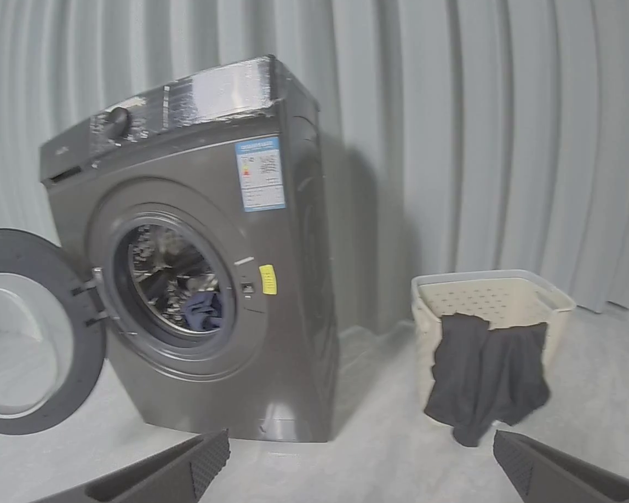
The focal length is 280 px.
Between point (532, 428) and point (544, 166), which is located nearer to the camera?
point (532, 428)

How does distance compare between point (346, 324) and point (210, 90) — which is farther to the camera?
point (346, 324)

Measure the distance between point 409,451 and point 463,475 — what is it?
0.481ft

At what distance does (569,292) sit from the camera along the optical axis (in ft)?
2.980

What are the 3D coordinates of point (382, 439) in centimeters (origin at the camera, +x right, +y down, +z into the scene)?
(16.8, 48.6, 62.6)

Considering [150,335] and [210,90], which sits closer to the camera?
[210,90]

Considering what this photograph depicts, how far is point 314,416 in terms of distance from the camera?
59.1cm

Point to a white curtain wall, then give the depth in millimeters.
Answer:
(506, 91), 755 millimeters

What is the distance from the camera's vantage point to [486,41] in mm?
723

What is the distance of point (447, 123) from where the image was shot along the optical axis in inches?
31.98

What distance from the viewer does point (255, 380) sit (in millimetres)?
580

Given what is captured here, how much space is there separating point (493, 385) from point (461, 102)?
2.837 ft

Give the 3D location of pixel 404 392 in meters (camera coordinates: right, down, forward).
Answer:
(0.269, 0.429, 0.772)

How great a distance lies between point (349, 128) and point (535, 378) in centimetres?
91.1

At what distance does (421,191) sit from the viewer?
37.34 inches

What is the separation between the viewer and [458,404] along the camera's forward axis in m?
0.461

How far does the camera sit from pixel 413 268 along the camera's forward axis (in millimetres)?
1046

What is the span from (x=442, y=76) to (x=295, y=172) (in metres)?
0.667
